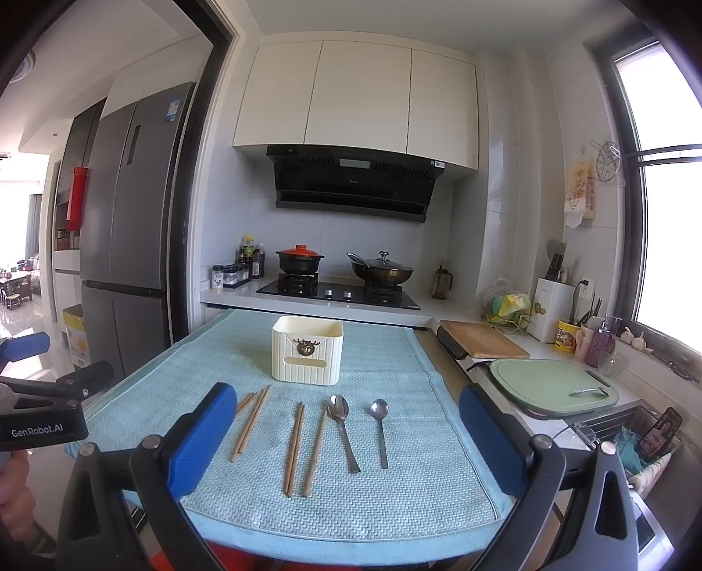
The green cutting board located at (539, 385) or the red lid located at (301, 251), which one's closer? The green cutting board is in front.
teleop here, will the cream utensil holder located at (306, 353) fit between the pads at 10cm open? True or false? false
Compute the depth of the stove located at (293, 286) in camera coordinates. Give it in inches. The depth is 52.2in.
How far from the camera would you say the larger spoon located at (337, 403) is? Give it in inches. 20.5in, roughly.
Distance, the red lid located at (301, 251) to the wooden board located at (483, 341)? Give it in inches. Around 37.4in, point to point.
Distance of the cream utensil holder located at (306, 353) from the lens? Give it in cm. Close to 59.3cm.
